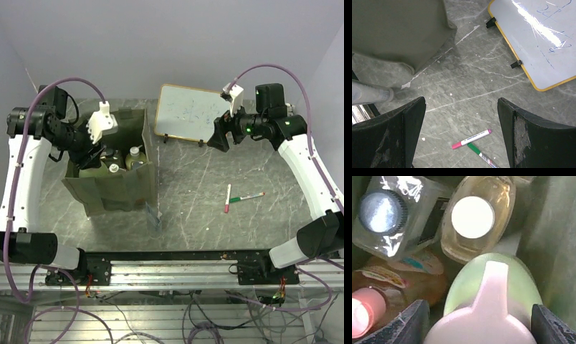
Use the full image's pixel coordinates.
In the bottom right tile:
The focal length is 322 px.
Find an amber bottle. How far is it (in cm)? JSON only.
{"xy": [474, 218], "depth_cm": 23.4}
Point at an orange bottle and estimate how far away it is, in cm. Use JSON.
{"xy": [379, 296], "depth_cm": 24.9}
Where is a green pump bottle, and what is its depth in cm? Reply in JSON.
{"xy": [490, 281], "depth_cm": 11.0}
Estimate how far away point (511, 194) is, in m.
0.282
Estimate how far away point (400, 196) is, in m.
0.245
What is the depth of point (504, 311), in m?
0.110
